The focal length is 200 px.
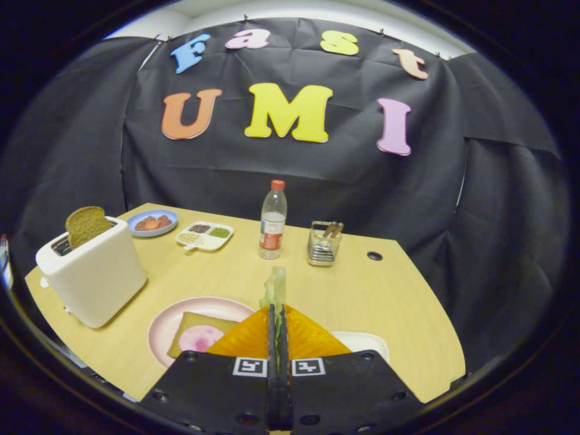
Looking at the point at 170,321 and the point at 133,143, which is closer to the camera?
the point at 170,321

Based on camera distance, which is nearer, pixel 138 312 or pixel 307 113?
pixel 138 312

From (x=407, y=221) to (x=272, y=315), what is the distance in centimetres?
90.2

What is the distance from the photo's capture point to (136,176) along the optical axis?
2.549 feet

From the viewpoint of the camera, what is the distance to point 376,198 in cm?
81.0

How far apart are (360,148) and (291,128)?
0.30m

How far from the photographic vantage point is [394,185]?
774 millimetres

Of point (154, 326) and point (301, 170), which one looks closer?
point (154, 326)

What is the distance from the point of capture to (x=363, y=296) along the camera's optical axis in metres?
0.41

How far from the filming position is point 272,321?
111mm

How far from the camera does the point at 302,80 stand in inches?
25.15

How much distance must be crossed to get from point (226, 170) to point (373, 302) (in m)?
0.78

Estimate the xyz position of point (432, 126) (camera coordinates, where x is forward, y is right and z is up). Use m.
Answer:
(0.622, 0.675, 0.496)

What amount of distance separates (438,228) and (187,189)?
4.129 feet

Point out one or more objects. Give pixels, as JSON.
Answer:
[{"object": "toaster", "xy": [99, 274]}]

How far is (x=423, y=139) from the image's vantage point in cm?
66.2

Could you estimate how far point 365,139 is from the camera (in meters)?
0.72

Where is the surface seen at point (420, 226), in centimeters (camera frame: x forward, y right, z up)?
(80.0, 64.1, -4.8)
